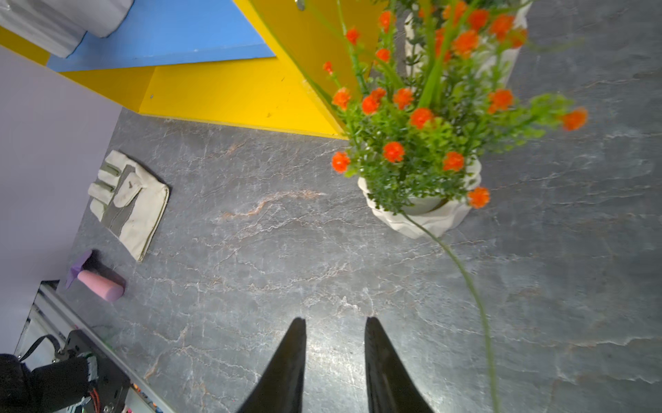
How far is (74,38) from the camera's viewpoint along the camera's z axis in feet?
1.04

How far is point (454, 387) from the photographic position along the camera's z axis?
194 millimetres

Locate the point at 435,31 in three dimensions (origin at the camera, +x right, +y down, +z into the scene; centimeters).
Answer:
(4.4, -6.7, 9.9)

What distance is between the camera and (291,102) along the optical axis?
318 mm

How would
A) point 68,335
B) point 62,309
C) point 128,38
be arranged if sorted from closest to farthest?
point 128,38
point 68,335
point 62,309

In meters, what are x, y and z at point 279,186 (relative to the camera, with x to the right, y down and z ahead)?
(-0.072, -0.018, 0.311)

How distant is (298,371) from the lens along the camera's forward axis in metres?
0.08

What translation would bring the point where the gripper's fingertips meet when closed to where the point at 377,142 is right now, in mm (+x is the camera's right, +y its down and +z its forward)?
(22, -78, 21)

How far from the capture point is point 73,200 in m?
0.51

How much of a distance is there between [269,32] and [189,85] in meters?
0.37

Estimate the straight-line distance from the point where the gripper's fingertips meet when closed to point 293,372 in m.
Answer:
0.03

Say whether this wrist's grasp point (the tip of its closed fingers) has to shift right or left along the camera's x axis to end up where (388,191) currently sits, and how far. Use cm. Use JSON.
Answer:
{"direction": "right", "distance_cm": 3.1}

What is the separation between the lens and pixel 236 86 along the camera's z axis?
37.3cm

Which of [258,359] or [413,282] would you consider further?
[258,359]

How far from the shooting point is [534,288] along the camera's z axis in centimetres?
18.7

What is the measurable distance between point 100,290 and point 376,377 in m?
0.51

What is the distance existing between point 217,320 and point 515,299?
0.33 metres

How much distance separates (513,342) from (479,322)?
25 mm

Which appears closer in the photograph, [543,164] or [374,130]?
[374,130]

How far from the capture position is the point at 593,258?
177 millimetres

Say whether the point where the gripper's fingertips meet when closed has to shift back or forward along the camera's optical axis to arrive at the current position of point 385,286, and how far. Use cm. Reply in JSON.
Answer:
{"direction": "forward", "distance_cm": 13.7}

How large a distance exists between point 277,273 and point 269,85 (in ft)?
0.82

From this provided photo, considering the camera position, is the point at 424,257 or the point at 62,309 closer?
the point at 424,257

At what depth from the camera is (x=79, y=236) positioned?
0.50 m

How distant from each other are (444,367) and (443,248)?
0.310 ft

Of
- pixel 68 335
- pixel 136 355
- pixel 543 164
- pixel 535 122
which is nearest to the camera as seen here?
pixel 535 122

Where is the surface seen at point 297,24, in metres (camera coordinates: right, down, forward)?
(-0.025, -0.116, 0.163)
